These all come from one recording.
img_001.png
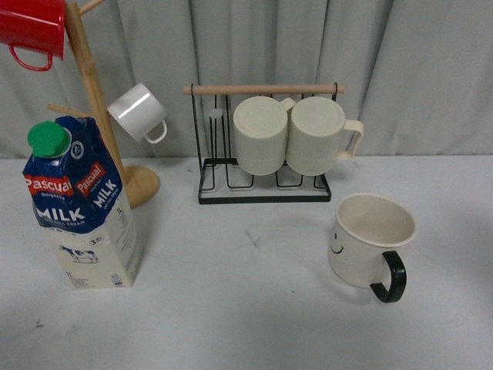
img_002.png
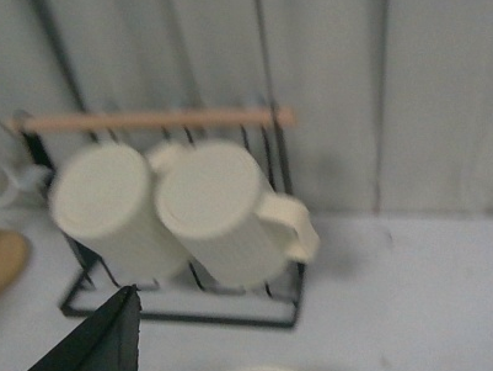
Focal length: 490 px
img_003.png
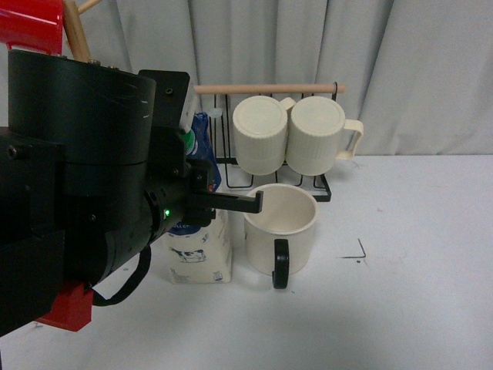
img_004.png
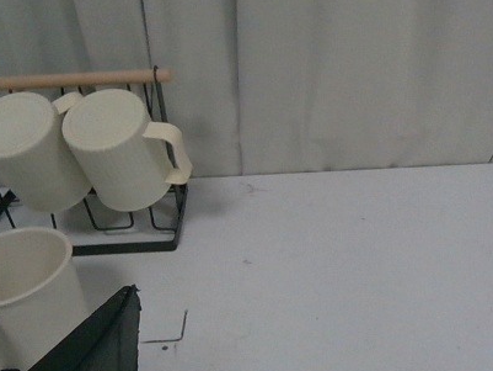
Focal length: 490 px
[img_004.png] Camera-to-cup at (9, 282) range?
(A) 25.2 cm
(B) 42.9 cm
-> B
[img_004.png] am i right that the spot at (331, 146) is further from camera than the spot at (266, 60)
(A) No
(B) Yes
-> B
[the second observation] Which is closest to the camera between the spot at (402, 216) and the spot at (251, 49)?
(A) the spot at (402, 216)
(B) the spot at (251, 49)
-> B
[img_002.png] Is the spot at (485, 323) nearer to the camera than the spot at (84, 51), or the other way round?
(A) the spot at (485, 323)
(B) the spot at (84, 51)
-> A
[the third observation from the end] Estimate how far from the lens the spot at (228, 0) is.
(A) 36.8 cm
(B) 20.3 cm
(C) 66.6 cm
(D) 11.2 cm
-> A
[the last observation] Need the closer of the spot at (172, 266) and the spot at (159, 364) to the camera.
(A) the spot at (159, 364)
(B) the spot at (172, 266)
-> A
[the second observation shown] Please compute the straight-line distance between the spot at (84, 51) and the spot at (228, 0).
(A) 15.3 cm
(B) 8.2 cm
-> A
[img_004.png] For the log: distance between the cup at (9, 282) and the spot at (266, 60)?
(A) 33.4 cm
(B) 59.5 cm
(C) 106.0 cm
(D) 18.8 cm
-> A
